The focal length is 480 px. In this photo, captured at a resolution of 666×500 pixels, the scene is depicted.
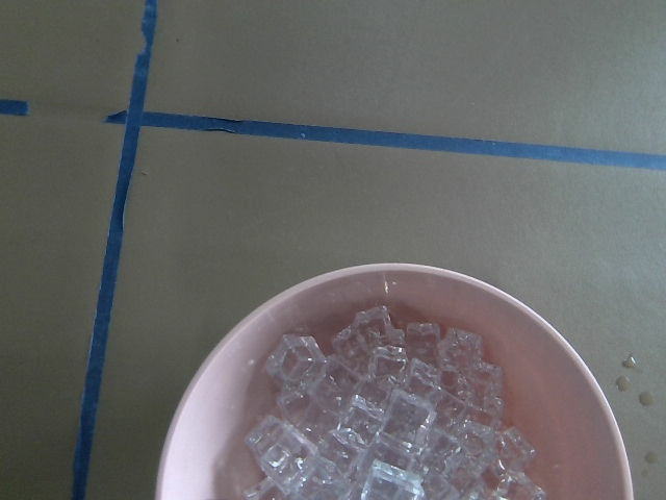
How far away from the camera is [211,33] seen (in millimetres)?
332

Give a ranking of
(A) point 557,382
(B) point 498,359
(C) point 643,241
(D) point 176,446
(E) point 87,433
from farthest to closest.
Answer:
1. (C) point 643,241
2. (E) point 87,433
3. (B) point 498,359
4. (A) point 557,382
5. (D) point 176,446

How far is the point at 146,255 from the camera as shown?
31.3 centimetres

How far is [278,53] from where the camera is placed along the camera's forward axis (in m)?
0.331

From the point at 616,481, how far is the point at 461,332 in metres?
0.096

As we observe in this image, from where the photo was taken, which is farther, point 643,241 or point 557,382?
point 643,241

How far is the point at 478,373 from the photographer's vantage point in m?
0.269

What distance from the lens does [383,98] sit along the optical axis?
328 millimetres

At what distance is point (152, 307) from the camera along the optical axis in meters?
0.309

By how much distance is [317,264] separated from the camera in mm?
314

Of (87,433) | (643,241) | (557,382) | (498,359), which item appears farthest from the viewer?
(643,241)

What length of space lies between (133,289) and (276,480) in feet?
0.490

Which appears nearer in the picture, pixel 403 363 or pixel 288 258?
pixel 403 363

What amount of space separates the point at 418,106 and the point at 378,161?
0.048 metres

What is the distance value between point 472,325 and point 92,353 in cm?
23.4

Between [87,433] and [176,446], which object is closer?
[176,446]

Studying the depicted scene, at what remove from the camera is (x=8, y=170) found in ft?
1.043

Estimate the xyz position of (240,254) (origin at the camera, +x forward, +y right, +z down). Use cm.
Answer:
(31.4, -6.1, 0.4)

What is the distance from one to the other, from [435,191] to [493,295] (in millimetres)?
120

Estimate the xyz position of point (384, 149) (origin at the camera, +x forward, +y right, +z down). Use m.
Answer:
(0.324, 0.034, -0.067)

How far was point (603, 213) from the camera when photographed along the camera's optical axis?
1.054 ft

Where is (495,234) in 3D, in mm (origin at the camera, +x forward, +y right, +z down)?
(318, 107, -9)

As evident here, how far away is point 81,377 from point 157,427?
5.8cm
